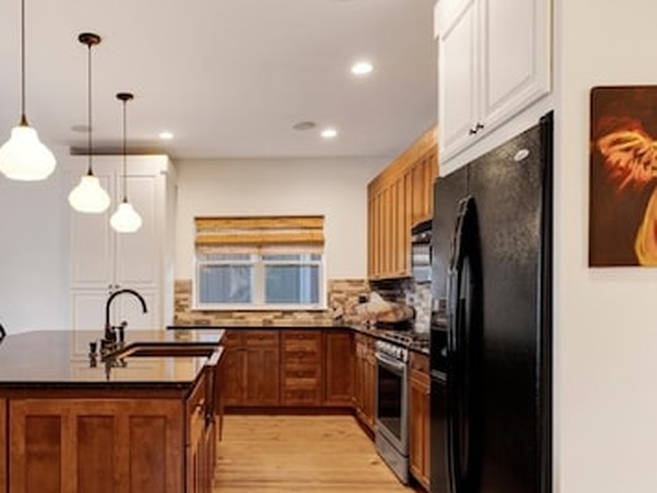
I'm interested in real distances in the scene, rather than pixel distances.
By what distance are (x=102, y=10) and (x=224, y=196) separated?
10.1ft

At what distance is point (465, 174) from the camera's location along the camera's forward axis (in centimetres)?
214

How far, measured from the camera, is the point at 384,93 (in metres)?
4.15

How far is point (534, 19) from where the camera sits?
177 centimetres

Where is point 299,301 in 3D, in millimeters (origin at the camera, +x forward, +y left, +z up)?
(5867, 348, -626)

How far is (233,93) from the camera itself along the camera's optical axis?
396 centimetres

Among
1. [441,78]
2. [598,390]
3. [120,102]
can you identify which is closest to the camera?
[598,390]

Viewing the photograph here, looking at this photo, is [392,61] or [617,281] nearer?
[617,281]

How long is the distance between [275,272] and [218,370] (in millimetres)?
2935

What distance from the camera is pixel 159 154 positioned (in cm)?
529

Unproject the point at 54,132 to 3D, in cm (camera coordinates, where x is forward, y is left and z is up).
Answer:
(464, 253, 106)

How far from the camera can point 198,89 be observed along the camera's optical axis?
3.85 m

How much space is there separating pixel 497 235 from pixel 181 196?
4399 millimetres

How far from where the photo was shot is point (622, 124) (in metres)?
1.66

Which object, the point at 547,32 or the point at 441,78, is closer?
the point at 547,32

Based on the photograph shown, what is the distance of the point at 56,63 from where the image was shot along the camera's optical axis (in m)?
3.28

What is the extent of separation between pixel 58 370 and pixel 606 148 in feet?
6.03

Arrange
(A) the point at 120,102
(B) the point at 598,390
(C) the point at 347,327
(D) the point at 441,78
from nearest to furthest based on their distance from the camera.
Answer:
(B) the point at 598,390 → (D) the point at 441,78 → (A) the point at 120,102 → (C) the point at 347,327

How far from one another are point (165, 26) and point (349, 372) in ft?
11.3

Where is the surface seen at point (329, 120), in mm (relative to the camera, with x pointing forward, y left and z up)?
(4696, 35, 1042)

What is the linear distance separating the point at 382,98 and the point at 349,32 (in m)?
1.11

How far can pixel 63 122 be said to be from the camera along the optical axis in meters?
4.40
